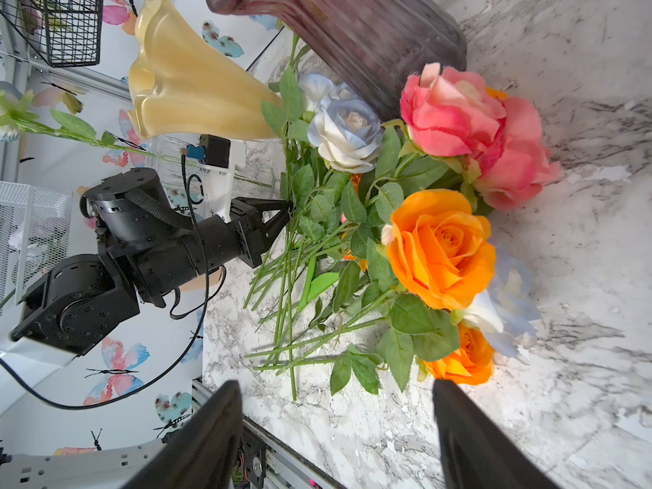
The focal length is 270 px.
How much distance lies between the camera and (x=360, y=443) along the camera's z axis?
33.8 centimetres

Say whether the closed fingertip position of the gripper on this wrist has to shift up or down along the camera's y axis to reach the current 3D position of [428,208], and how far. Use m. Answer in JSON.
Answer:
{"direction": "up", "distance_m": 0.073}

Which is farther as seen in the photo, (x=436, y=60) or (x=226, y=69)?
(x=226, y=69)

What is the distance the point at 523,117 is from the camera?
185mm

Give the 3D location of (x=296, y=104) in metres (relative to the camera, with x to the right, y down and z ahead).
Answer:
(-0.033, -0.150, 0.314)

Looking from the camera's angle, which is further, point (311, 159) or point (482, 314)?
point (311, 159)

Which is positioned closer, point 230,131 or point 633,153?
point 633,153

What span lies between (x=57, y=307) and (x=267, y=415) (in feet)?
1.232

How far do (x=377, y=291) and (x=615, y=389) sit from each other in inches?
6.97

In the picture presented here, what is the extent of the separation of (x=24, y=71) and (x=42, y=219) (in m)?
0.343

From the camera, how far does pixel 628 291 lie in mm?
178

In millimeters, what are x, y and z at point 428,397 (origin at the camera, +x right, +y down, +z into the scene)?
(104, 145, 277)

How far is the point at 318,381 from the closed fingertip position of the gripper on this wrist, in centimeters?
33.5

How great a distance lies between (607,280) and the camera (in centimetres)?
18.6

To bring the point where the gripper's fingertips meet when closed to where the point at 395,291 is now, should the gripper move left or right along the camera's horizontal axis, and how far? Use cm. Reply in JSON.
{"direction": "right", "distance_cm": 6.2}

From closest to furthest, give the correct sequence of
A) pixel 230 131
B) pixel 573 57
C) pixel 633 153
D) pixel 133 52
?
pixel 633 153, pixel 573 57, pixel 230 131, pixel 133 52

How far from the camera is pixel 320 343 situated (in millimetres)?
336

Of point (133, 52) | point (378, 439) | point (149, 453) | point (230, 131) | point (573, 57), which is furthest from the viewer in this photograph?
point (133, 52)

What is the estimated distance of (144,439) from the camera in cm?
70.4

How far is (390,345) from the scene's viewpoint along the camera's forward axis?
0.818 ft

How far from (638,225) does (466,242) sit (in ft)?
0.370

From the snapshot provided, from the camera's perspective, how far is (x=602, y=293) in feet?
0.615

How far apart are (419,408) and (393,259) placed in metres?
0.182

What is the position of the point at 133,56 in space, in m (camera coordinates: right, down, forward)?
(-0.445, -0.404, 0.635)

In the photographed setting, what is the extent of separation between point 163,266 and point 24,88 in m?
0.668

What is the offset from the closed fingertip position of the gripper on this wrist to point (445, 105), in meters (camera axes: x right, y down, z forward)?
(0.077, -0.136, 0.085)

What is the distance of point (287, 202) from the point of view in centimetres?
37.0
